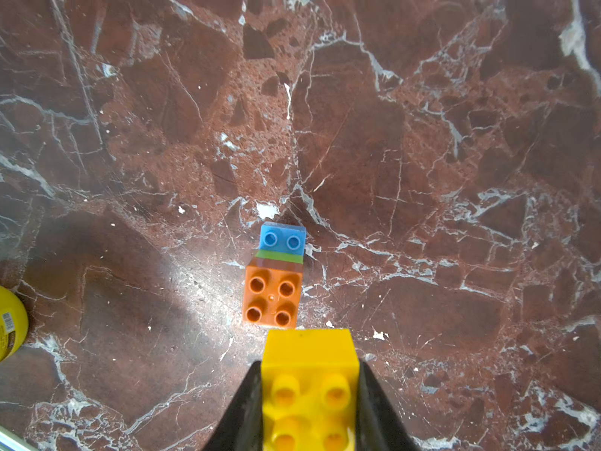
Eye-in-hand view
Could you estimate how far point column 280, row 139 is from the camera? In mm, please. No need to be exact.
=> 224 millimeters.
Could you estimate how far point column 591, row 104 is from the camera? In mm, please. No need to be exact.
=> 213 millimeters.
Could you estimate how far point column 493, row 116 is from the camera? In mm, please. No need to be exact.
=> 217 millimeters.
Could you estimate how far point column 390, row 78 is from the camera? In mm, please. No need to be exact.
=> 215 millimeters.
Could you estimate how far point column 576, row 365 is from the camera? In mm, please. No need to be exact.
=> 246 millimeters.
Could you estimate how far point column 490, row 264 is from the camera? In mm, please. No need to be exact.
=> 234 millimeters.
